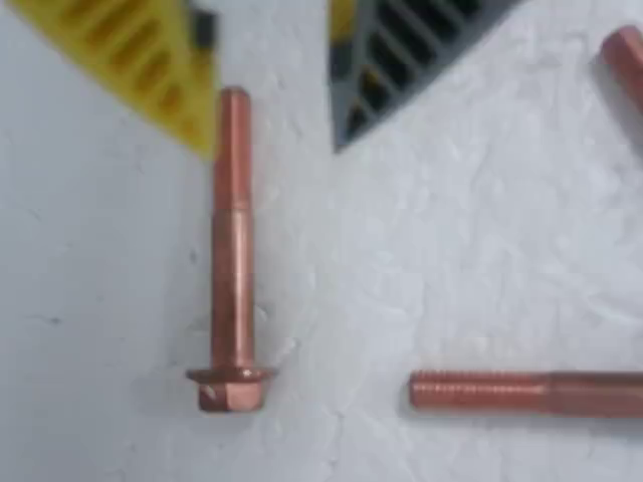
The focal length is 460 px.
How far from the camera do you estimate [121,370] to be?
20.0 cm

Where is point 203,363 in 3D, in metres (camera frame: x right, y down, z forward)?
(-0.047, 0.056, 0.201)

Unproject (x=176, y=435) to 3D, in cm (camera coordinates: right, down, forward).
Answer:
(-5.9, 8.7, 20.1)

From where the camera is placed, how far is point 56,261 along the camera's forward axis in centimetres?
20.0

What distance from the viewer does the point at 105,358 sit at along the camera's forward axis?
0.200m

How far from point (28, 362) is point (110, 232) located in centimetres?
6.5

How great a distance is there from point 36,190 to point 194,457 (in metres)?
0.135

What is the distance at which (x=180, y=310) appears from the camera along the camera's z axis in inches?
8.00

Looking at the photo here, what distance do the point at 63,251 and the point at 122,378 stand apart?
0.200 ft

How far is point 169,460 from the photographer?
200 mm

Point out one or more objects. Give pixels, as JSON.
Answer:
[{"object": "copper bolt", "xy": [232, 252]}]

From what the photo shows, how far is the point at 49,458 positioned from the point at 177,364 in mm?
66

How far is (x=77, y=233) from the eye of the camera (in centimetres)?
20.1

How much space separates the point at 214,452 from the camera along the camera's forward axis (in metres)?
0.200

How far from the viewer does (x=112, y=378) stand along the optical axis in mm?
200
